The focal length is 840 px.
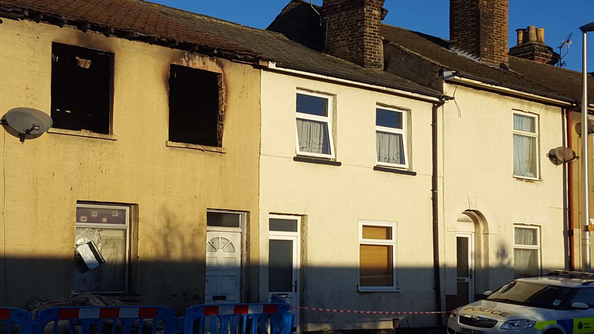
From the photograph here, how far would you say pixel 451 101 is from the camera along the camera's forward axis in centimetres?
2073

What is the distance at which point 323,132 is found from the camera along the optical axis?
18.4 meters

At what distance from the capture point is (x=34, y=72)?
1402cm

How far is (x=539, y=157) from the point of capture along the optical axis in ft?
75.4

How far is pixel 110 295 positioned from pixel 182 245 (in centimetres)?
168

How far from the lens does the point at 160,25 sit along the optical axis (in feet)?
54.2

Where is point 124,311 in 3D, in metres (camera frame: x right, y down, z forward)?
(-2.30, 1.93, 11.14)

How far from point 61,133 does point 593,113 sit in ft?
53.8

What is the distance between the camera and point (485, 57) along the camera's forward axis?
80.6ft

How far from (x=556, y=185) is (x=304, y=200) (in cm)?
909

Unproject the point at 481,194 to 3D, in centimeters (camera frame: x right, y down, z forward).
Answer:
(465, 70, 2124)

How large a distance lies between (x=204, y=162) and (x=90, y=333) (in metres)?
5.42

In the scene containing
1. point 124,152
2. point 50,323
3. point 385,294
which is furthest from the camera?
point 385,294

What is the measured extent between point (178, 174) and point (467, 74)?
8327mm

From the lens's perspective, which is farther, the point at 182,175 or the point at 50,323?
the point at 182,175

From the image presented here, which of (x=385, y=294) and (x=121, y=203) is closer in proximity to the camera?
(x=121, y=203)

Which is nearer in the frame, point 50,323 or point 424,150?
point 50,323

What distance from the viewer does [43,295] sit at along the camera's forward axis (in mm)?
13716

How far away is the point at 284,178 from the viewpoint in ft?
56.8

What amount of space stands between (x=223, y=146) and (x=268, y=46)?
156 inches

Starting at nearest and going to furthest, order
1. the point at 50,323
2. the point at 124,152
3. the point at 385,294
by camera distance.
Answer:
the point at 50,323, the point at 124,152, the point at 385,294

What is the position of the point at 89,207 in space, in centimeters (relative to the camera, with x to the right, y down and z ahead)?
(-363, 72, 1466)

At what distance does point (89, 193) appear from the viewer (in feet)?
47.4
